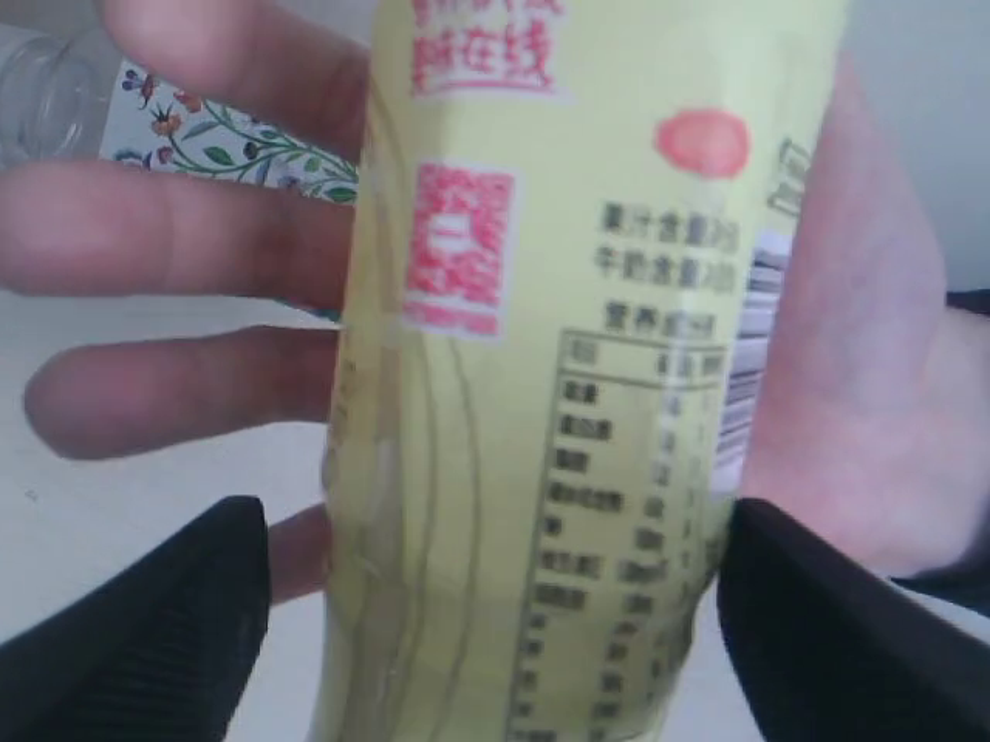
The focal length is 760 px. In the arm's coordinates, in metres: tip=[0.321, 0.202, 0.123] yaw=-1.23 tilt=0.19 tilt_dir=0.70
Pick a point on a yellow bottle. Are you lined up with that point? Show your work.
Yellow bottle: pixel (582, 163)
Spot straight below the gripper: (502, 554)
Offset right in the image ≈ 0.008 m
Offset up in the image ≈ 0.059 m
Image right, in the arm's axes = (cos(yaw), sin(yaw)) = (cos(-1.23), sin(-1.23)) = (0.334, -0.942)
Image up, in the arm's axes = (-sin(yaw), cos(yaw)) = (0.942, 0.334)
Move = offset right · image right + offset up · image up = 0.008 · (0.334, -0.942) + 0.059 · (0.942, 0.334) = (0.058, 0.012) m
New position = tip + move = (0.321, 0.202) + (0.058, 0.012) = (0.379, 0.214) m
Length of the move = √(0.058² + 0.012²) = 0.059 m
Lined up (within 0.02 m)? 0.059 ≥ 0.02, so no
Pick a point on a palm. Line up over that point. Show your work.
Palm: pixel (843, 401)
Spot straight below the gripper: (502, 554)
Offset right in the image ≈ 0.058 m
Offset up in the image ≈ 0.021 m
Image right, in the arm's axes = (cos(yaw), sin(yaw)) = (cos(-1.23), sin(-1.23)) = (0.334, -0.942)
Image up, in the arm's axes = (-sin(yaw), cos(yaw)) = (0.942, 0.334)
Move = offset right · image right + offset up · image up = 0.058 · (0.334, -0.942) + 0.021 · (0.942, 0.334) = (0.039, -0.048) m
New position = tip + move = (0.321, 0.202) + (0.039, -0.048) = (0.360, 0.154) m
Length of the move = √(0.039² + (-0.048)²) = 0.062 m
Lined up before moving (within 0.02 m)? 0.062 ≥ 0.02, so no
